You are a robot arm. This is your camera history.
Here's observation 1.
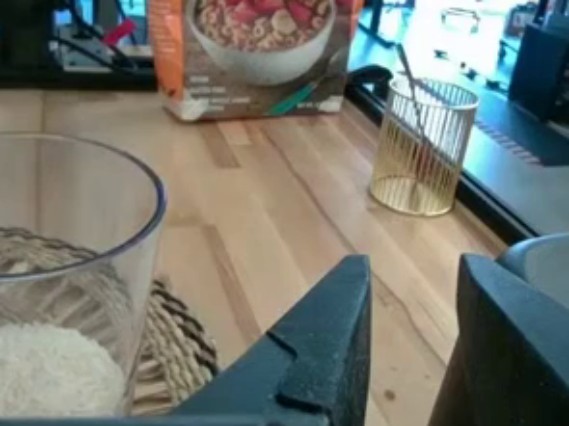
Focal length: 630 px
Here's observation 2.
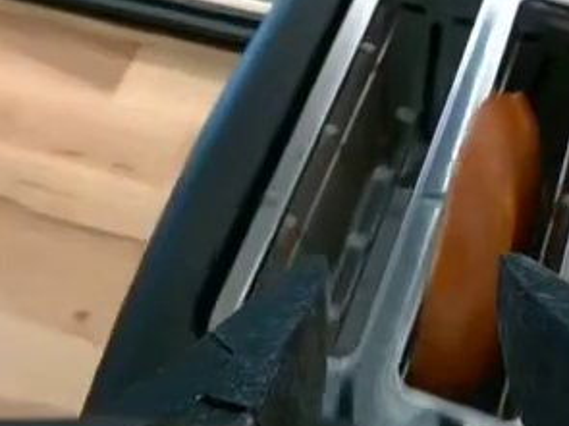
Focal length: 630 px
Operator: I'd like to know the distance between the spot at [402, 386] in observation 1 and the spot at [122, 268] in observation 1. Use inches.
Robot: The real-world distance between the spot at [402, 386] in observation 1 and the spot at [122, 268] in observation 1 is approximately 8.9 inches.
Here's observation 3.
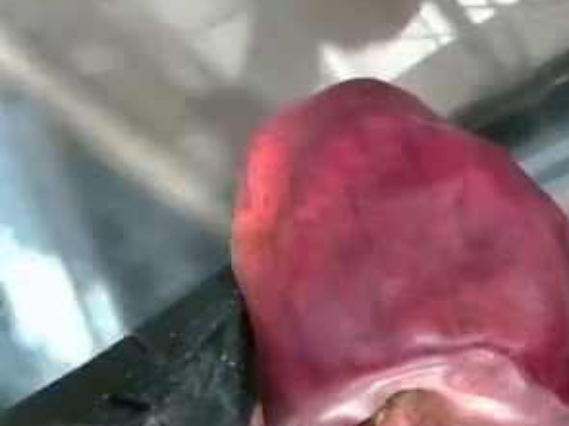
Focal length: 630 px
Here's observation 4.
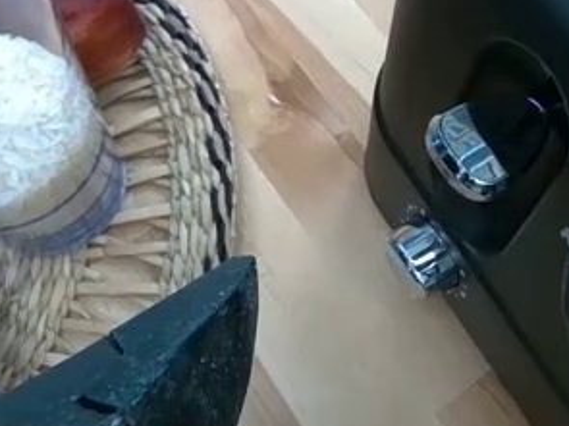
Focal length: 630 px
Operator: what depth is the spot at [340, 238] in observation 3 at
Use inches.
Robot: The spot at [340, 238] in observation 3 appears at a camera distance of 3.3 inches.
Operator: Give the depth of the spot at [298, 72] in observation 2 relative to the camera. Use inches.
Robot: The distance between the lens and the spot at [298, 72] in observation 2 is 7.2 inches.
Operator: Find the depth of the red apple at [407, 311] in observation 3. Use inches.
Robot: The camera's distance to the red apple at [407, 311] in observation 3 comes out to 3.1 inches.
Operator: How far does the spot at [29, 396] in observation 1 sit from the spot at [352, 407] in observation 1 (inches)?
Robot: A straight line from the spot at [352, 407] in observation 1 to the spot at [29, 396] in observation 1 would be 5.2 inches long.
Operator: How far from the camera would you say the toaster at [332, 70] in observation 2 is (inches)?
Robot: Looking through the camera, the toaster at [332, 70] in observation 2 is about 7.6 inches away.
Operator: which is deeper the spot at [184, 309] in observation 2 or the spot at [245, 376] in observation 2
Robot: Comparing the spot at [245, 376] in observation 2 and the spot at [184, 309] in observation 2, the more distant object is the spot at [184, 309] in observation 2.
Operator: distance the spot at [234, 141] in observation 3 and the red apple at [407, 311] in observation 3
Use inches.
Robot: From the spot at [234, 141] in observation 3 to the red apple at [407, 311] in observation 3 it is 5.0 inches.
